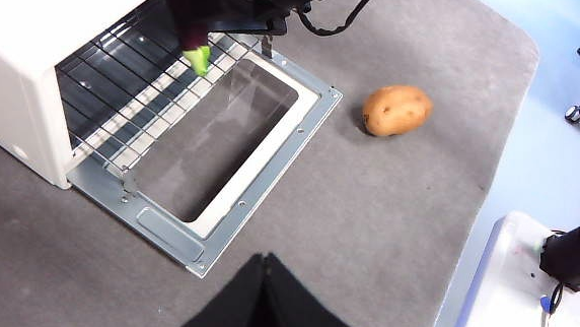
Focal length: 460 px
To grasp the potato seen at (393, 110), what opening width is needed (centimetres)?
6.2 cm

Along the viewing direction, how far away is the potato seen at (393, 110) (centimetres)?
57.2 cm

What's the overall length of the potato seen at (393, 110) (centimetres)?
8.9 cm

